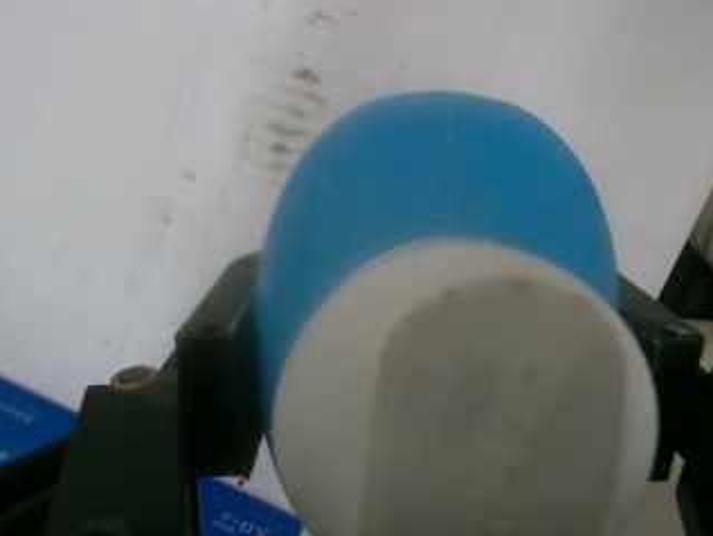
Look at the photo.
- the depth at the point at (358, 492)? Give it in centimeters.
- 6.1 cm from the camera.
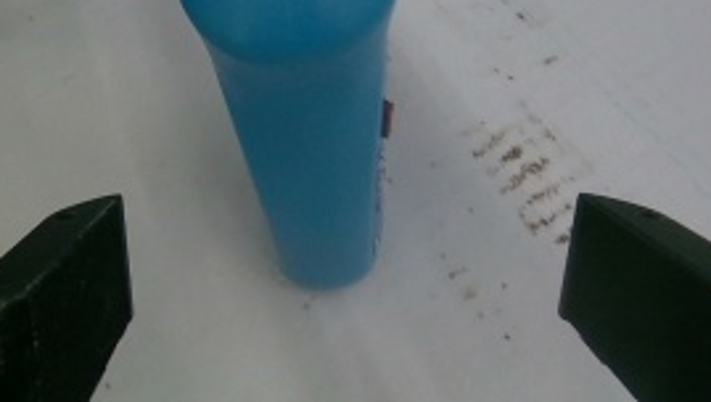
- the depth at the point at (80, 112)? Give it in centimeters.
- 28.9 cm from the camera.
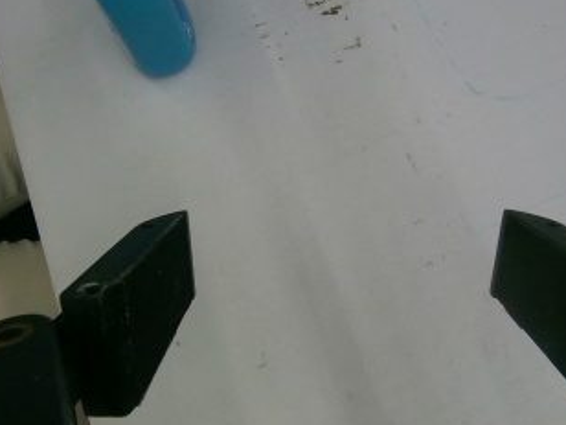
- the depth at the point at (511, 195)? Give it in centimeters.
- 25.1 cm from the camera.
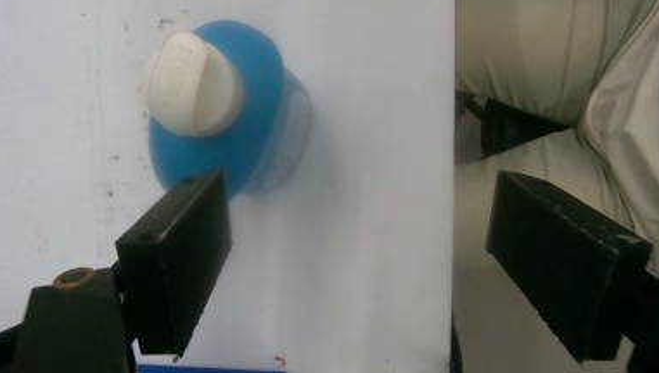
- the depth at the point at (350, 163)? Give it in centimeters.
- 31.3 cm from the camera.
